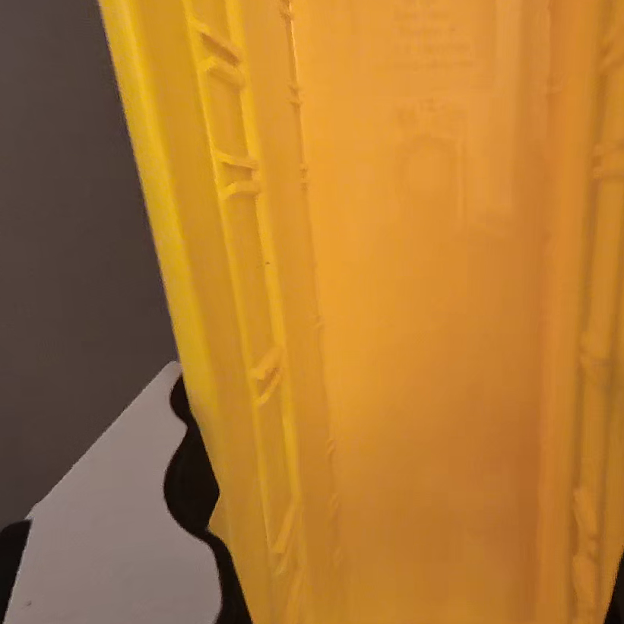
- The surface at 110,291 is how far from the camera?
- 40.8 centimetres
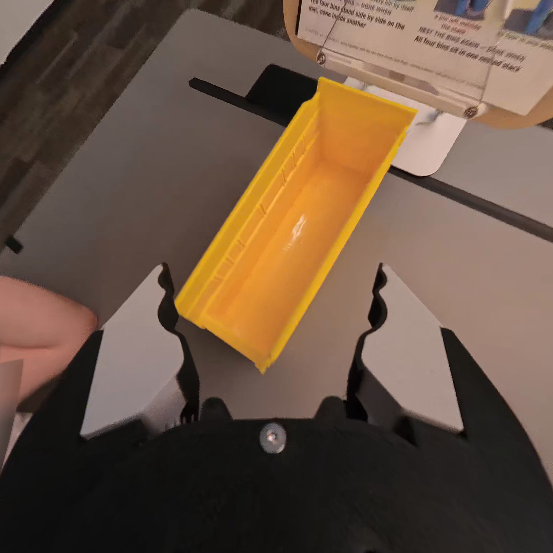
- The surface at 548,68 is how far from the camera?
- 21.7 centimetres
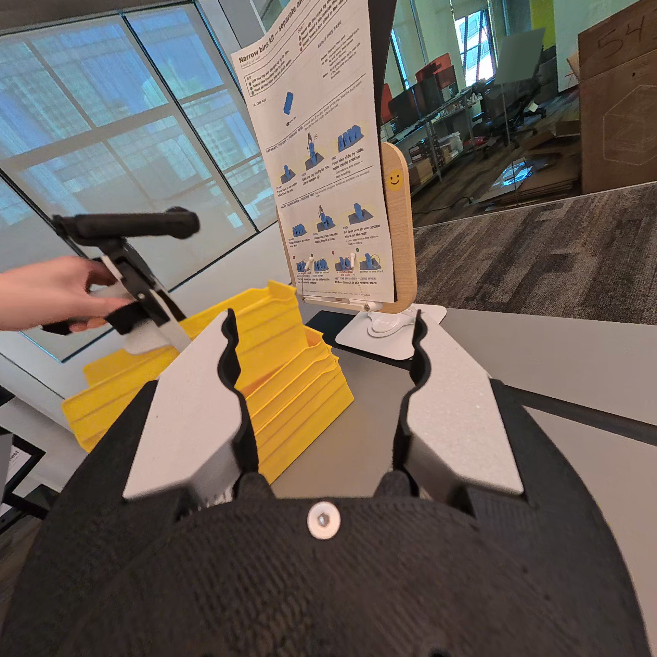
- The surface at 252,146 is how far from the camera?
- 315.5 centimetres
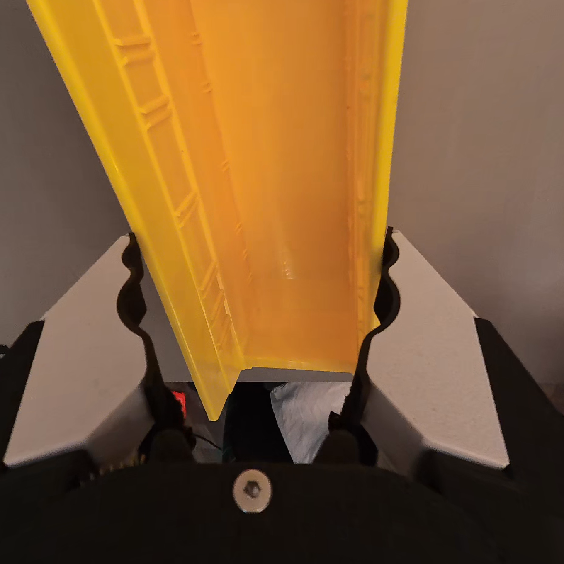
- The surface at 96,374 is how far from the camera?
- 7.2 centimetres
